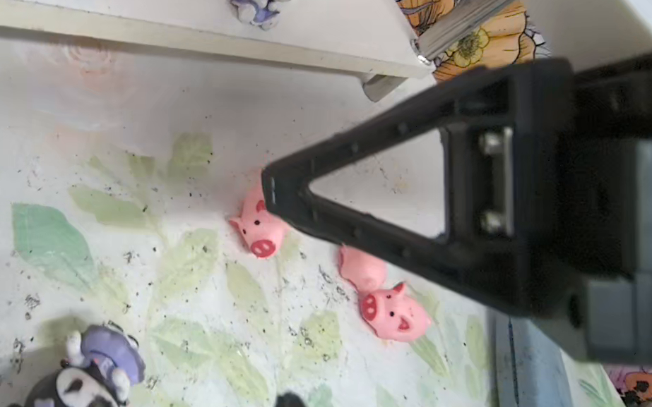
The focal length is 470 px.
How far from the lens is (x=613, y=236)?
0.423 ft

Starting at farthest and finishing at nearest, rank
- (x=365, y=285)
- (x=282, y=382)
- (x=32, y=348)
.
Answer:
(x=365, y=285), (x=282, y=382), (x=32, y=348)

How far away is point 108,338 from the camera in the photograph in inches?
6.79

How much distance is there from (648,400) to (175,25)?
0.731 m

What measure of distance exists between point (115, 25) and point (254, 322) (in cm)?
17.4

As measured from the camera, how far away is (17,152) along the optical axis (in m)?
0.207

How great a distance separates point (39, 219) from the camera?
8.03 inches

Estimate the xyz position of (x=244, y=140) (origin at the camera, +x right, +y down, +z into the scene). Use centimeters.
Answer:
(-6.2, -4.4, 35.1)

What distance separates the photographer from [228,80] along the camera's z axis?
36.8cm

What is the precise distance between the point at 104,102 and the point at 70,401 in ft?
0.554

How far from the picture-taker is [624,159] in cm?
12.4

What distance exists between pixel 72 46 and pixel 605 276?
27.3cm

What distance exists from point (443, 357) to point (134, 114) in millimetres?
297

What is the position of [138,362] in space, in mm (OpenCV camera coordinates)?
(-75, 59, 181)

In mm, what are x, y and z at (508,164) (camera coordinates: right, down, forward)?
(46, -11, 146)

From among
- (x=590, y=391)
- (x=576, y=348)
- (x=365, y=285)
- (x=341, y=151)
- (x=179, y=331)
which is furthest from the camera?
(x=590, y=391)

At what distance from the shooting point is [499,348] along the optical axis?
1.571 feet

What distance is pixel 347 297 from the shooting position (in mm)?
363

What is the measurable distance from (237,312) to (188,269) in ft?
0.125

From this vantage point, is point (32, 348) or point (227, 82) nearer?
point (32, 348)

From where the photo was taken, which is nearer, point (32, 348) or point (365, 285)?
point (32, 348)

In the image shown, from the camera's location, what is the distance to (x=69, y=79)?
25.0cm

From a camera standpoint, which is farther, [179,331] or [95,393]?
[179,331]
